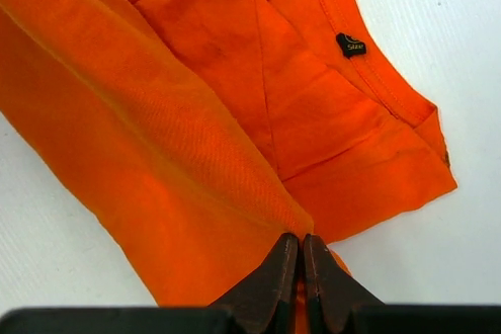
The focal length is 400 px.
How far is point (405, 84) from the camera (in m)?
0.28
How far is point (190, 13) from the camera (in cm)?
26.0
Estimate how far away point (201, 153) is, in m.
0.17
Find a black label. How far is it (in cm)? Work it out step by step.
Location: (350, 45)
Endpoints: (337, 41), (362, 54)
Apparent span = sqrt((362 - 337)**2 + (54 - 41)**2) = 28 px
True span ~ 1.9 cm
Distance from the camera = focal length * true span / apparent span = 400 * 1.9 / 28 = 27.1 cm
